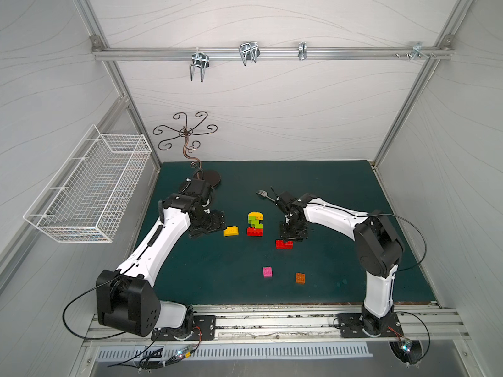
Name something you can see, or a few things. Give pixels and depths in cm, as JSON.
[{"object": "small red brick", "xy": [252, 232], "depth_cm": 95.9}, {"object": "orange brick", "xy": [300, 277], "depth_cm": 84.1}, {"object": "aluminium base rail", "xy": [421, 323], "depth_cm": 68.8}, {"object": "pink brick", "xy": [268, 271], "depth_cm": 85.7}, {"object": "brown metal hook stand", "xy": [212, 178], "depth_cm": 114.1}, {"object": "silver metal spoon", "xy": [263, 193], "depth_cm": 110.2}]
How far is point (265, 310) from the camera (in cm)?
80.9
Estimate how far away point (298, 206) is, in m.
0.68
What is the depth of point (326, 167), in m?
1.25
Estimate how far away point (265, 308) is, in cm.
81.7
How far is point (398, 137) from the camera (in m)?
1.11
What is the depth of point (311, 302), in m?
0.81
